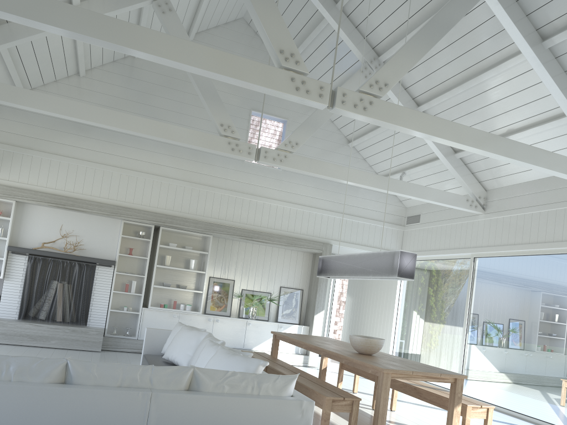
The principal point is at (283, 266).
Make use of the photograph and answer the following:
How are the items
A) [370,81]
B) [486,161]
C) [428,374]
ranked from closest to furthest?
[428,374], [370,81], [486,161]

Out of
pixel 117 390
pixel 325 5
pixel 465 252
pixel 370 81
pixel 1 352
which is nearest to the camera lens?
pixel 117 390

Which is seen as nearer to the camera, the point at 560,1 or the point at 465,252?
the point at 560,1

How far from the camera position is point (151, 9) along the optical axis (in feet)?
23.4

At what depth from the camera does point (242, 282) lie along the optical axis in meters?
9.38

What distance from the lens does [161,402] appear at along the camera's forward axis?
296 centimetres

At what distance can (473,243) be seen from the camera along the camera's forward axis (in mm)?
8280

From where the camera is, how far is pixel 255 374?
10.8 feet

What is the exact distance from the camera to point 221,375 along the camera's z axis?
3206mm

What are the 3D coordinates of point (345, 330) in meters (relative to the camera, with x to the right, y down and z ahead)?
(1.53, 1.59, 11.99)

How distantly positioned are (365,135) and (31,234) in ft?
19.9

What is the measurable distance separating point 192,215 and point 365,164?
3.72 meters

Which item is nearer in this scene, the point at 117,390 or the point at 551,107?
the point at 117,390

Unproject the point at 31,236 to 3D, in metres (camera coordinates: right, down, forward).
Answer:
(-4.07, -0.49, 7.90)

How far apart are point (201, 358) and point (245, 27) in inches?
271

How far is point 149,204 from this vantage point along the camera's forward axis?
846 centimetres

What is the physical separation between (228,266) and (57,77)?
4.25m

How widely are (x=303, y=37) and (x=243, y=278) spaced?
14.5 feet

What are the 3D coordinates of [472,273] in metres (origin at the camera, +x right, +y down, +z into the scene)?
(3.18, 0.13, 8.23)

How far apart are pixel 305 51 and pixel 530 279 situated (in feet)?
17.5

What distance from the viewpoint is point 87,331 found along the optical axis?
7.79m

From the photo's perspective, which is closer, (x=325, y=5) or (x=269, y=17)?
(x=269, y=17)

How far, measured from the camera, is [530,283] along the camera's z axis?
711cm
